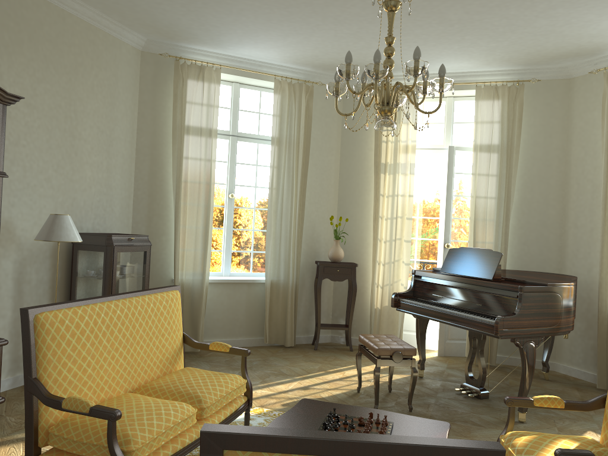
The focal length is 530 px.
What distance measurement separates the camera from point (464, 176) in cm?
677

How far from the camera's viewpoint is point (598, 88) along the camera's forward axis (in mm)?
5941

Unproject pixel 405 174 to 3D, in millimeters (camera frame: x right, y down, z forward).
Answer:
(1309, -683, 6767)

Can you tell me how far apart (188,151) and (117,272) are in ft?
5.84

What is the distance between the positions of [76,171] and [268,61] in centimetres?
273

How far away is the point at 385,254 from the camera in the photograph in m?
6.77

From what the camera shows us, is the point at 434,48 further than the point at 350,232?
No

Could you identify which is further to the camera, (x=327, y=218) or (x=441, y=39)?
(x=327, y=218)

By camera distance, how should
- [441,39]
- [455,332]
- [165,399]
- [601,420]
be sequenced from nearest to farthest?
1. [165,399]
2. [601,420]
3. [441,39]
4. [455,332]

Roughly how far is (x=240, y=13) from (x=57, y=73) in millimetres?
1828

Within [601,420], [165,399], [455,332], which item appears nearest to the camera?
[165,399]

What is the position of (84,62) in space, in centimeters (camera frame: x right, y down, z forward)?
(-219, -166, 527)

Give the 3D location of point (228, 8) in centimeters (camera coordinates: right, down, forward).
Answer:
(-72, -210, 503)

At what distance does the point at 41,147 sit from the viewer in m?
4.82

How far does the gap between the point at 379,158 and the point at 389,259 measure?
133 cm

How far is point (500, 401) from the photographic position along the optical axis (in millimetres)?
4979

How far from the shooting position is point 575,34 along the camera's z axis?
17.2ft

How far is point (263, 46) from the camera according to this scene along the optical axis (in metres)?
6.04

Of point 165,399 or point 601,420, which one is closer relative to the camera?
point 165,399

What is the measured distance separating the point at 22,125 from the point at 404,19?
3637mm

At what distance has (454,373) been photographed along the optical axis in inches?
232

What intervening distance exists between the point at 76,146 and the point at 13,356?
2.05 meters

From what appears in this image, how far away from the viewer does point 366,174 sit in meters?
7.10
